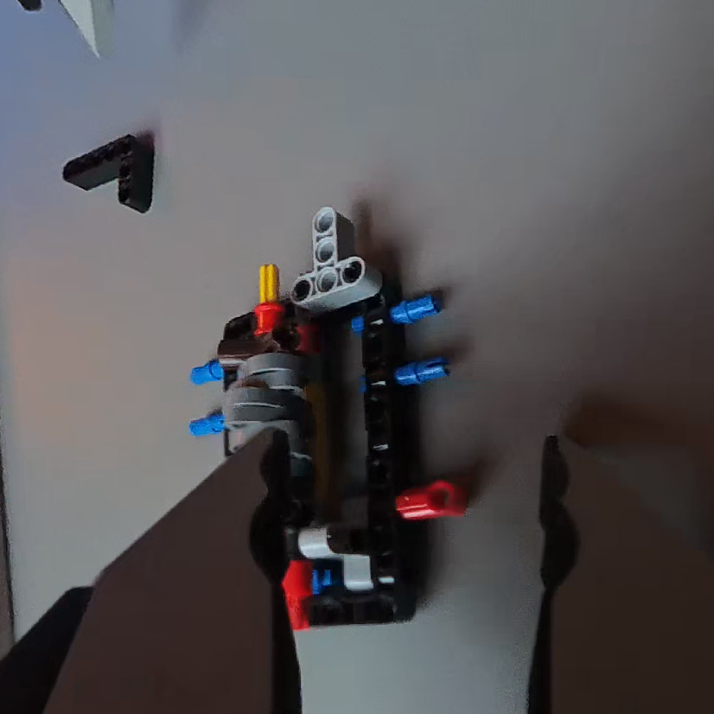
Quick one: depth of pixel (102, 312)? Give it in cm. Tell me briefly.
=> That's 26.0 cm.
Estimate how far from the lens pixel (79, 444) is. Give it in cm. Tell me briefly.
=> Somewhere near 25.2 cm.
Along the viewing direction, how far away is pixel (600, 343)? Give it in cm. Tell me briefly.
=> The camera is 15.1 cm from pixel (600, 343).
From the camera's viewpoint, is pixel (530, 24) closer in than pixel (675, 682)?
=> No
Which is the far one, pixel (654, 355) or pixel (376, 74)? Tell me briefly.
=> Pixel (376, 74), I'd say.
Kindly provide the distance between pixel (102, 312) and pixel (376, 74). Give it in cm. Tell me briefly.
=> My estimate is 12.3 cm.
